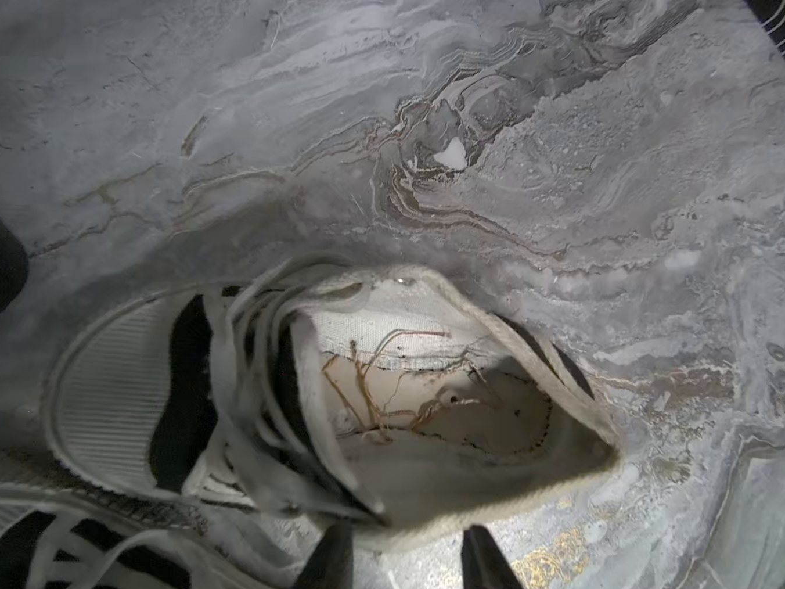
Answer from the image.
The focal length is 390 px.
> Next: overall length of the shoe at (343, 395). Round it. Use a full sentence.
The object referred to as the shoe at (343, 395) is roughly 0.22 m long.
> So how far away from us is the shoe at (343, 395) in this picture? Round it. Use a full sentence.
The shoe at (343, 395) has a depth from the camera of 0.21 m.
